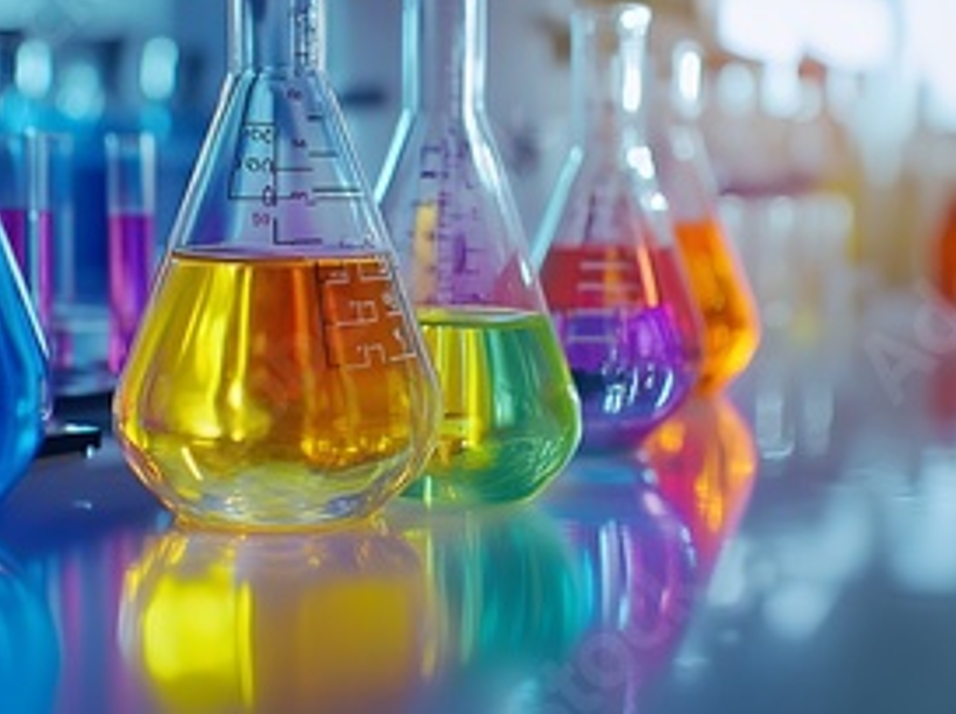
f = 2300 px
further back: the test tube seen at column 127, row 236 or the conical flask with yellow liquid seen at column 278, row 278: test tube
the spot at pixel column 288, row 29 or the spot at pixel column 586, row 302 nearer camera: spot at pixel column 288, row 29
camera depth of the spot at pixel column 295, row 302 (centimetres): 62
